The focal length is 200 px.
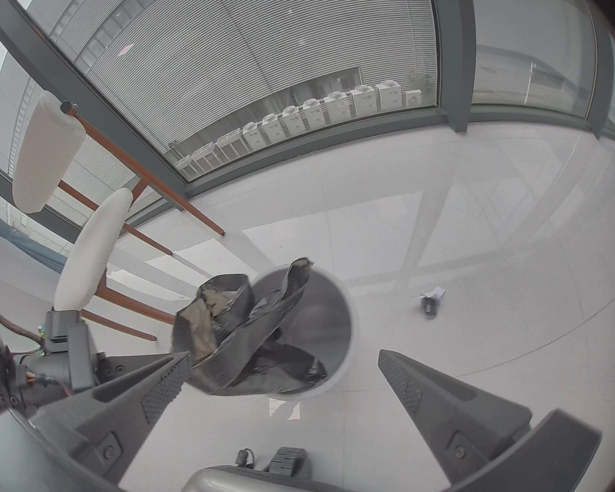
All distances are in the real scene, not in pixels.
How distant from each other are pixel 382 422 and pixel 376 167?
780mm

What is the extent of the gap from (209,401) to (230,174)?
973 millimetres

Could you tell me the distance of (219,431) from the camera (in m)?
0.38

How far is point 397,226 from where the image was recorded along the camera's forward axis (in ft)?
1.88

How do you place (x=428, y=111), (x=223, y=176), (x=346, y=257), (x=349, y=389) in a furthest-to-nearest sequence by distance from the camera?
(x=223, y=176), (x=428, y=111), (x=346, y=257), (x=349, y=389)

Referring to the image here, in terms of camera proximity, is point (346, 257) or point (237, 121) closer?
point (346, 257)

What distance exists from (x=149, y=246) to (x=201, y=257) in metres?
0.52

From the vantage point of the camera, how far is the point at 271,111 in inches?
30.11

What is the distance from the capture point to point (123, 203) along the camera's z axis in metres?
0.34

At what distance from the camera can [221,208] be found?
0.87 metres

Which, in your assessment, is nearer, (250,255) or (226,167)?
(250,255)

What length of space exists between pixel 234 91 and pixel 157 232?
0.87 metres

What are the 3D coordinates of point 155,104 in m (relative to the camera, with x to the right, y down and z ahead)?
(-0.648, -0.652, 0.616)

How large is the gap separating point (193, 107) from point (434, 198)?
39.79 inches

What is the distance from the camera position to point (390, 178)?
2.184 ft

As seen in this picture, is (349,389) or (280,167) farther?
(280,167)

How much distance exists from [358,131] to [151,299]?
120.0cm

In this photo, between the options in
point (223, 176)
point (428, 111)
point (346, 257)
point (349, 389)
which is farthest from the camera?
point (223, 176)

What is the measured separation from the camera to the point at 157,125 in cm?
70.0

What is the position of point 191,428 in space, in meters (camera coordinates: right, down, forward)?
(-0.346, 0.567, 0.396)

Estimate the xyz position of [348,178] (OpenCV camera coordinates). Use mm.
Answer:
(155, -250, 719)

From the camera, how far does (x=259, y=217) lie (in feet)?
2.47

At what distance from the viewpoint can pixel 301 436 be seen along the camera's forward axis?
1.149 feet
